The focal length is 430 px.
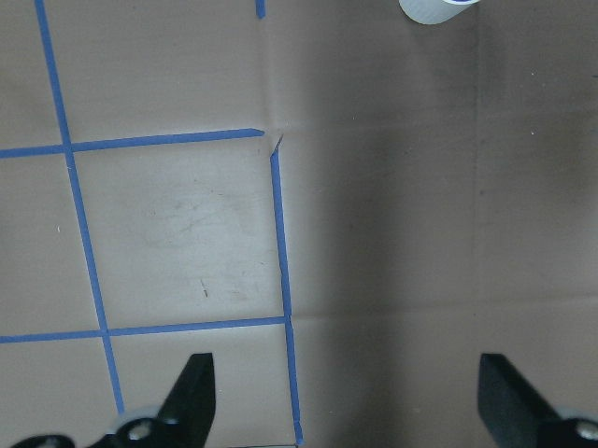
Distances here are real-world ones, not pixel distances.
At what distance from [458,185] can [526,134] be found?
95 millimetres

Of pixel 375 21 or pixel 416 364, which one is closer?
pixel 375 21

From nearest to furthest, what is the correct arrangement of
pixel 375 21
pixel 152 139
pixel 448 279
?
pixel 375 21 → pixel 152 139 → pixel 448 279

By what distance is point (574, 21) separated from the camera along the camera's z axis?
475 millimetres

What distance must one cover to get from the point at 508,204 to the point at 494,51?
0.582ft

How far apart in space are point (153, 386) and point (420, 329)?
362mm

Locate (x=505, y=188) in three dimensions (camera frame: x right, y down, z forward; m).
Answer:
(0.244, -0.045, 0.519)

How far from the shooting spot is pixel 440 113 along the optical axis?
49.8cm

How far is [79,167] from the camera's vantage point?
51.3 centimetres

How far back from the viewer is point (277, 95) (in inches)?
19.44

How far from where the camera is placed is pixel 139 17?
47.4cm

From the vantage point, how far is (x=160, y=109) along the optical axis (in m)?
0.497

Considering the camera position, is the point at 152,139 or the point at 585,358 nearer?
the point at 152,139

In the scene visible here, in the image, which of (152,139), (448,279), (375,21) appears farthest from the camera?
(448,279)

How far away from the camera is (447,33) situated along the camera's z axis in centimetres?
47.8

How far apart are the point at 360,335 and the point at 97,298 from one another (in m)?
0.340

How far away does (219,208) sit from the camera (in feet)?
1.722

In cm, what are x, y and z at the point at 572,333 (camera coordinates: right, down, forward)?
(35.3, 14.1, 56.4)

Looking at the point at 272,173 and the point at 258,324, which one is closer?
the point at 272,173

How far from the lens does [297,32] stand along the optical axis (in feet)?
1.567

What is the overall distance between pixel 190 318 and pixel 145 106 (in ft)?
0.874

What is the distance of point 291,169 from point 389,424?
1.231 ft

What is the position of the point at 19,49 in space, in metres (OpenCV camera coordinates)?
(-0.315, -0.197, 0.481)
